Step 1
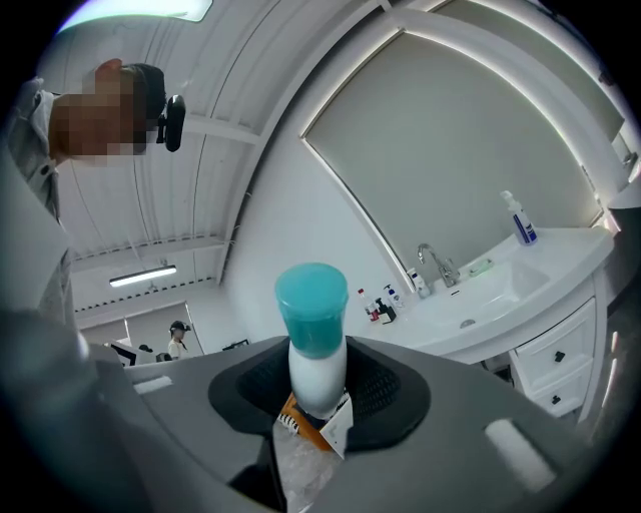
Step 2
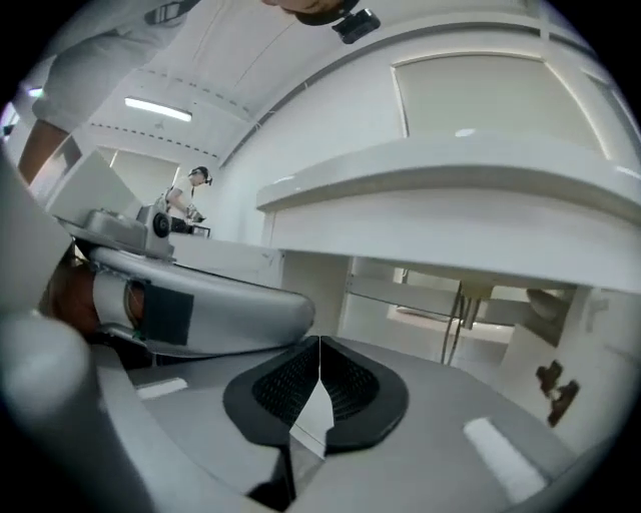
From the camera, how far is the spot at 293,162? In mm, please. Around 1137 millimetres.
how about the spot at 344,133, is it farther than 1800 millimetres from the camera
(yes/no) No.
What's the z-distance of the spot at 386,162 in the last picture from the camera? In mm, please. Around 153 millimetres.
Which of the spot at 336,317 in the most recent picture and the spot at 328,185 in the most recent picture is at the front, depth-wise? The spot at 328,185 in the most recent picture.
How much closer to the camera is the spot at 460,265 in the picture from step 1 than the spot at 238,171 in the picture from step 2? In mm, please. 1350 millimetres.
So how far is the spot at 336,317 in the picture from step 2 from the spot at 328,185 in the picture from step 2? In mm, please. Around 576 millimetres.
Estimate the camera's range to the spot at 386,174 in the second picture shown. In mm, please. Around 156 millimetres.
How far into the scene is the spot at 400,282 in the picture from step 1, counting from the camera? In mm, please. Around 858 millimetres.
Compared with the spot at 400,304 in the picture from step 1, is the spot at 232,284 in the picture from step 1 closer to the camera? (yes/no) No.
